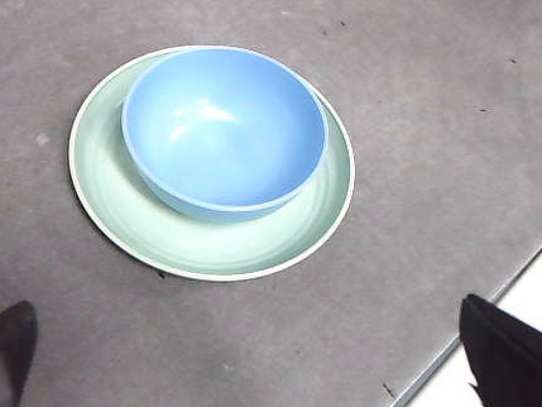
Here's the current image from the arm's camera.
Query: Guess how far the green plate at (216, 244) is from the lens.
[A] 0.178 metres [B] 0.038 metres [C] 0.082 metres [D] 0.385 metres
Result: D
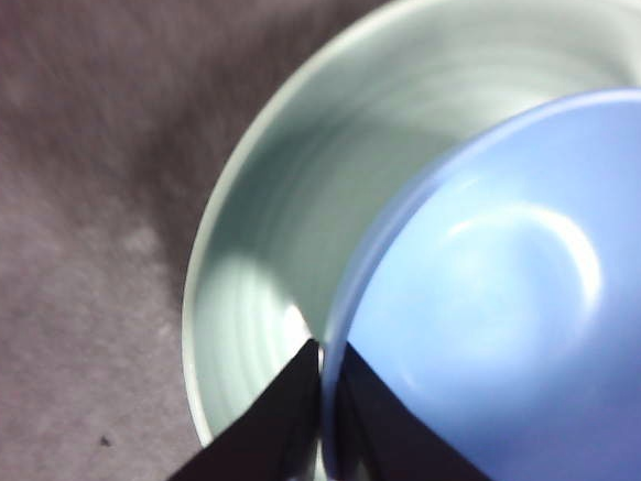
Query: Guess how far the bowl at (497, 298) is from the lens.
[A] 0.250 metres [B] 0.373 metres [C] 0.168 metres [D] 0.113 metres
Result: C
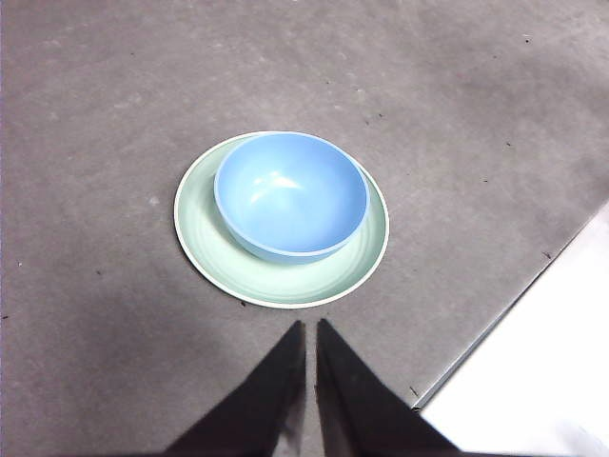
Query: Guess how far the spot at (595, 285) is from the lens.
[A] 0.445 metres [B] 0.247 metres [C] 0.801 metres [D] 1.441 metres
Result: A
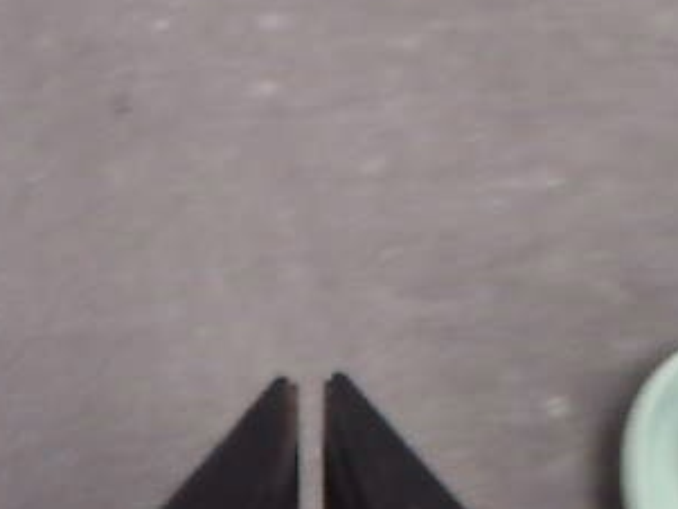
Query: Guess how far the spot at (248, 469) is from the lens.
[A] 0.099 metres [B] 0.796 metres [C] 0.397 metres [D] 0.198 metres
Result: A
